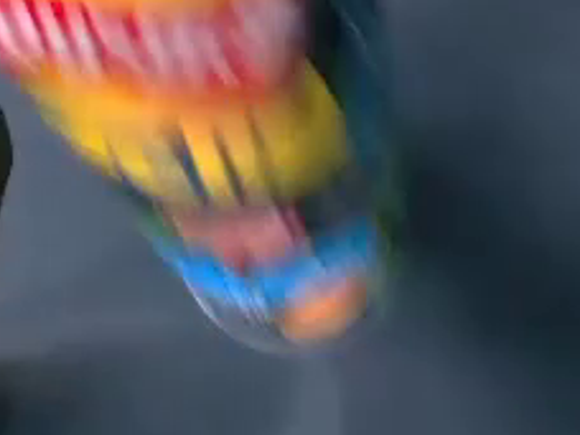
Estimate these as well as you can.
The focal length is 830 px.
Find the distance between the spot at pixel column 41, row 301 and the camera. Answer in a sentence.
The spot at pixel column 41, row 301 has a depth from the camera of 24.5 centimetres.
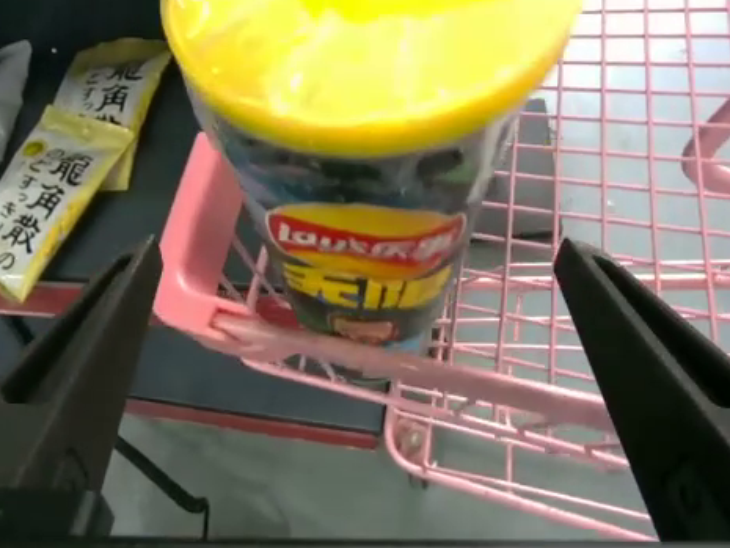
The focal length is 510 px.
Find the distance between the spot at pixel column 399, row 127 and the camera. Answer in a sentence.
The spot at pixel column 399, row 127 has a depth from the camera of 7.5 centimetres.
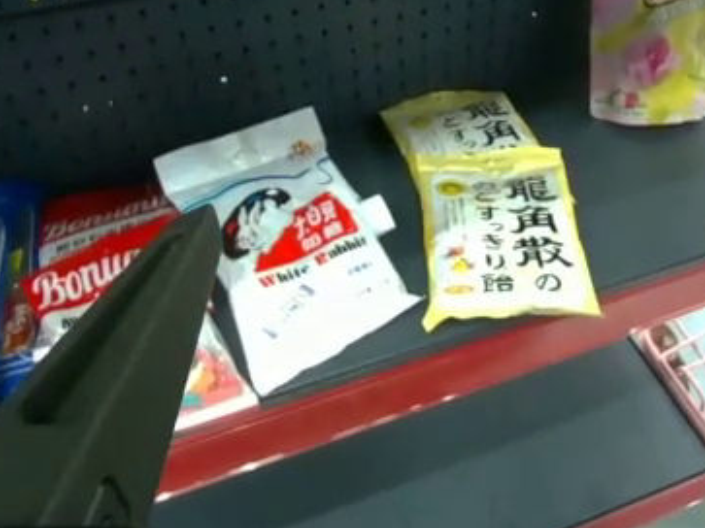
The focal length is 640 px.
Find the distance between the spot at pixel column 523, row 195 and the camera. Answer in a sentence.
The spot at pixel column 523, row 195 has a depth from the camera of 51.8 centimetres.
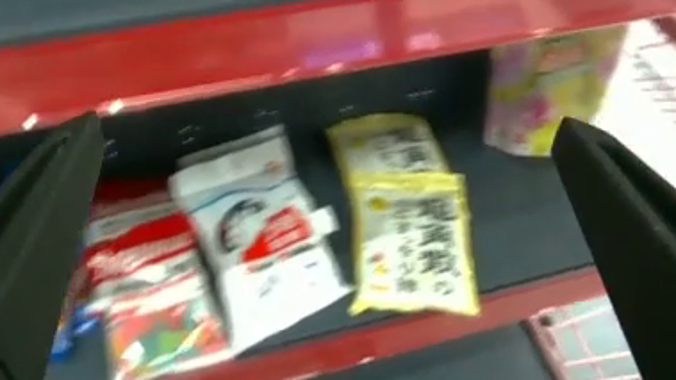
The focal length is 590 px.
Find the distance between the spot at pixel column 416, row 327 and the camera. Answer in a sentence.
The spot at pixel column 416, row 327 has a depth from the camera of 62.6 centimetres.
